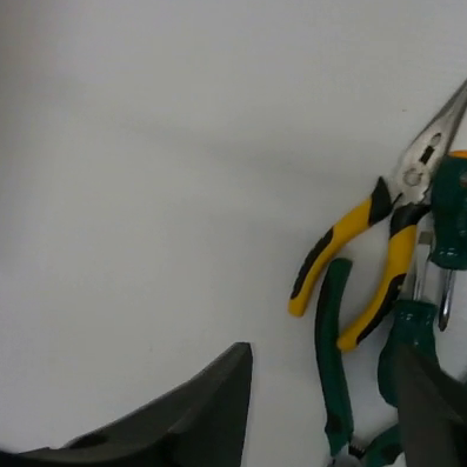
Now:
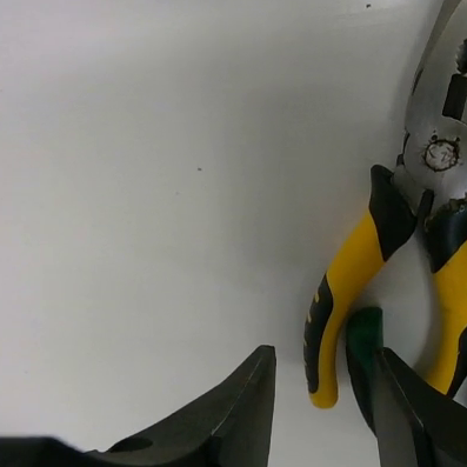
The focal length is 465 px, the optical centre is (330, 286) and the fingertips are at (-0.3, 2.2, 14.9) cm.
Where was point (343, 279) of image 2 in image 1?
[342, 230]
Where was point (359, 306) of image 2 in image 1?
[342, 253]
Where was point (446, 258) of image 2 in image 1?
[399, 229]
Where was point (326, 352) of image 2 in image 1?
[313, 272]
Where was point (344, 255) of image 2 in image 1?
[348, 218]
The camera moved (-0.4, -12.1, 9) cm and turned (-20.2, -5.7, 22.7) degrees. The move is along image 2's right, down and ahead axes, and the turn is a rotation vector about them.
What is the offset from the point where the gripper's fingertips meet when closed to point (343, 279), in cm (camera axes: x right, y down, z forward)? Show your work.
Same point in image 1: (342, 230)
Lens distortion: small
With the camera's turn undone = (342, 230) rotated by (20.2, 5.7, -22.7) degrees = (331, 42)
Shift in y = 42 - 279 = -237 px
Pixels from centre = 42 - 286 = -244 px
Depth = (focal length · move down - pixels from centre · move ahead) / shift = (465 · (-12.1) - (-244) · 9) / (-237) = (-5626.5 - (-2196)) / (-237) = -3430.5 / (-237) = 14.5 cm
Right of the camera = (x - centre x) · depth / focal length = (343 - 330) · 14.5 / 465 = 0.4 cm
Down from the camera = (y - centre y) · depth / focal length = (279 - 286) · 14.5 / 465 = -0.2 cm
Offset = (right, down, depth) - fingertips = (0.4, -0.2, 14.5) - (-0.3, 2.2, 14.9) = (0.7, -2.4, -0.4) cm
Between the fingers? no
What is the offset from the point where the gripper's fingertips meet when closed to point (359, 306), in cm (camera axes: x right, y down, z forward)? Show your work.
Same point in image 1: (342, 253)
Lens distortion: small
With the camera's turn undone = (342, 253) rotated by (20.2, 5.7, -22.7) degrees = (341, 68)
Shift in y = 68 - 306 = -238 px
Pixels from centre = 68 - 286 = -218 px
Depth = (focal length · move down - pixels from centre · move ahead) / shift = (465 · (-12.1) - (-218) · 9) / (-238) = (-5626.5 - (-1962)) / (-238) = -3664.5 / (-238) = 15.4 cm
Right of the camera = (x - centre x) · depth / focal length = (359 - 330) · 15.4 / 465 = 1.0 cm
Down from the camera = (y - centre y) · depth / focal length = (306 - 286) · 15.4 / 465 = 0.7 cm
Offset = (right, down, depth) - fingertips = (1.0, 0.7, 15.4) - (-0.3, 2.2, 14.9) = (1.3, -1.5, 0.5) cm
Between the fingers? maybe
